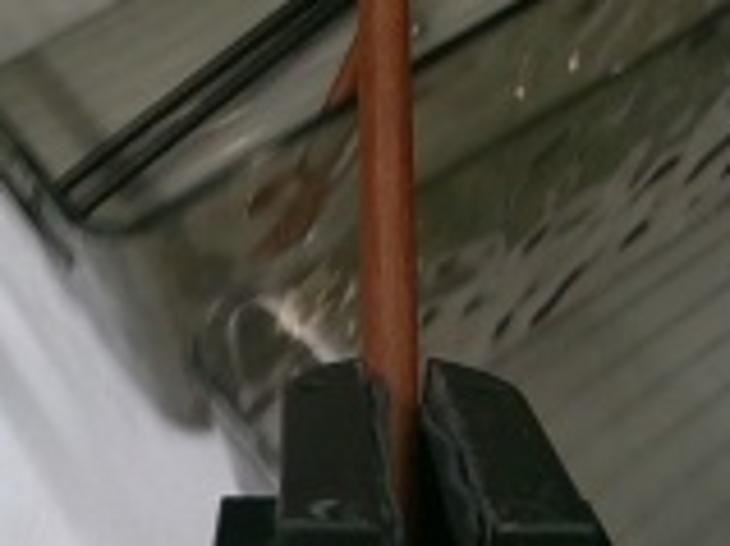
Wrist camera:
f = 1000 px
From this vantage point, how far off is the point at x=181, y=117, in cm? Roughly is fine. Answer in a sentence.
In camera coordinates, the point at x=181, y=117 has a depth of 29 centimetres.
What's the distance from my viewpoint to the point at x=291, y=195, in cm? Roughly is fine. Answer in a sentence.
From the lens, the point at x=291, y=195 is about 19 centimetres away.
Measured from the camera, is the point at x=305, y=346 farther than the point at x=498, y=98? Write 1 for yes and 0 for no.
0
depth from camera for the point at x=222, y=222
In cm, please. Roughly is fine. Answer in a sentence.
The camera sees the point at x=222, y=222 at a depth of 18 centimetres.
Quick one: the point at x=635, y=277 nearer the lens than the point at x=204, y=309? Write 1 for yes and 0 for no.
0
